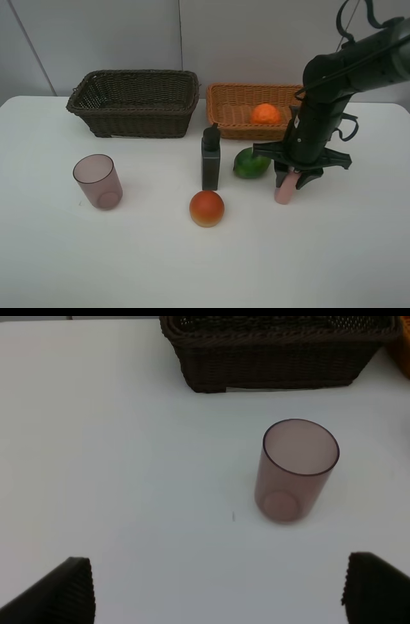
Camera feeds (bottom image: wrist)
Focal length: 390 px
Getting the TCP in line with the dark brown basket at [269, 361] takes 8 centimetres right and 1 centimetre up.
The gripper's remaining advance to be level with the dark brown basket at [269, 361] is 40 centimetres.
